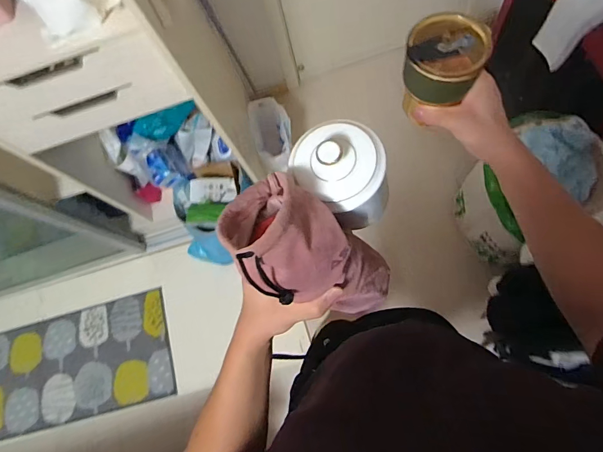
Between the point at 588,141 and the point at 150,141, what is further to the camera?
the point at 150,141

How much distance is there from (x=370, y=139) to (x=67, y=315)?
206.6 centimetres

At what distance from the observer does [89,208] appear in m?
1.71

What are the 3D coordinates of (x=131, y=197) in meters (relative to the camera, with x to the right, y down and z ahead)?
(-0.762, -0.127, 1.726)

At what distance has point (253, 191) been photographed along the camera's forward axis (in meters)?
0.36

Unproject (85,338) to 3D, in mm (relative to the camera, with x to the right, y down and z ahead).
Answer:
(-1054, 549, 1877)

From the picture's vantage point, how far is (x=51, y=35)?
78.5 cm

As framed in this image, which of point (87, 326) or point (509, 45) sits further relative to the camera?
point (87, 326)

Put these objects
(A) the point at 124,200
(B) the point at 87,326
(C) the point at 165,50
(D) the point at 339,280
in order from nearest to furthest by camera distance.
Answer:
1. (D) the point at 339,280
2. (C) the point at 165,50
3. (A) the point at 124,200
4. (B) the point at 87,326

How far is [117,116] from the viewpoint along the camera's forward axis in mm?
1009

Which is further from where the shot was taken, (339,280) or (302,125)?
(302,125)

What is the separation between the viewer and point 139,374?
6.051 feet

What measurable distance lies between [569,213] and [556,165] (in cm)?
81.3

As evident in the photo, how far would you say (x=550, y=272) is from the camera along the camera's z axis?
0.46 m

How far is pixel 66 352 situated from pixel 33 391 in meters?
0.26

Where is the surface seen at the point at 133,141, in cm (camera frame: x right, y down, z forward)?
(-62.4, -31.3, 142.6)

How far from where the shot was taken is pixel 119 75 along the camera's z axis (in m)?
0.91

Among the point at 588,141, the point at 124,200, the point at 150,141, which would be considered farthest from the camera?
the point at 124,200

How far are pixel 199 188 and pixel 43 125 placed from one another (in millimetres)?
572

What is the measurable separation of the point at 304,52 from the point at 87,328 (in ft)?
5.62

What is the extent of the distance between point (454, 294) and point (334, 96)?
1.15m

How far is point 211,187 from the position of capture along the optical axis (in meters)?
1.49

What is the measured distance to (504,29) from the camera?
1500 millimetres
